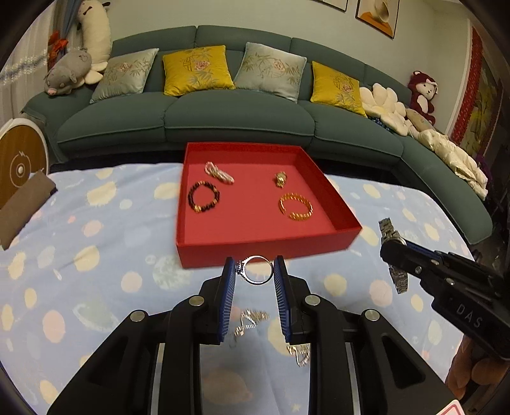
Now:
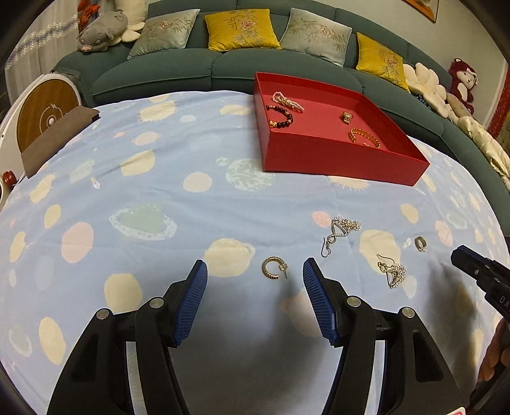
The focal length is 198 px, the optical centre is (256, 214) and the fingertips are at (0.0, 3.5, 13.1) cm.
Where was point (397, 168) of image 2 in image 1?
[323, 242]
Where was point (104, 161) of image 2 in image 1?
[62, 251]
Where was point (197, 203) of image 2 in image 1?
[132, 302]
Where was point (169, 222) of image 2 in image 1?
[114, 318]
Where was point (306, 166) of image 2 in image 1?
[221, 260]
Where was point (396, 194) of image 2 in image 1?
[323, 266]
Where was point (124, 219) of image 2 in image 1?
[83, 312]
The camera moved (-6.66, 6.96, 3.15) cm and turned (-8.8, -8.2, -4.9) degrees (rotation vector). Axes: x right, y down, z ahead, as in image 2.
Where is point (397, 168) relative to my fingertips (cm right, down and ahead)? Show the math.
In image 1: (323, 242)
Lens distortion: too large to triangulate
Depth: about 20.2 cm
Right of the camera: about 18.2 cm
Down from the camera: about -6.0 cm
Offset = (right, down, depth) - fingertips = (18.2, -6.0, 20.2) - (0.0, 3.5, 13.1) = (18.2, -9.5, 7.1) cm
Would the fingertips close on that exact spot? no
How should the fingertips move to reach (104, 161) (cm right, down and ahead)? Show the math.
In image 1: (62, 251)
Lens distortion: too large to triangulate
Depth: about 19.9 cm
Right of the camera: about -20.1 cm
Down from the camera: about -7.0 cm
Offset = (right, down, depth) - fingertips = (-20.1, -7.0, 19.9) - (0.0, 3.5, 13.1) = (-20.1, -10.5, 6.8) cm
Would the fingertips close on that exact spot? no
